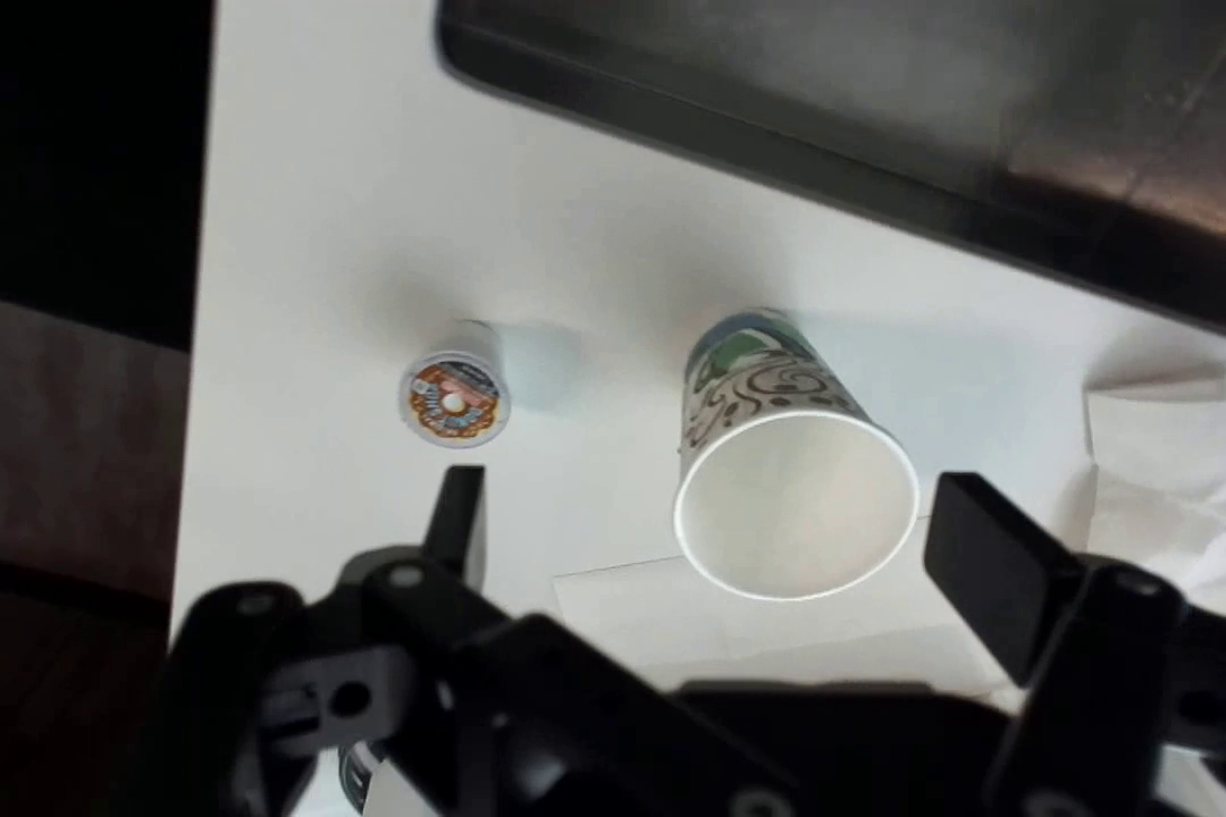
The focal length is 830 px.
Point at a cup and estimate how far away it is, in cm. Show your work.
Location: (795, 514)
Opposite edges: (682, 549), (851, 398)
Span in the image = √((851 - 682)² + (549 - 398)²) = 227 px
Physical span ≈ 7.9 cm
Distance from the camera = focal length × physical span / span in the image = 830 × 7.9 / 227 = 28.9 cm
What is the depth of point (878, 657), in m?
0.496
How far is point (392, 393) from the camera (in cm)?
42.2
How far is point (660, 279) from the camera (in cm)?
38.3
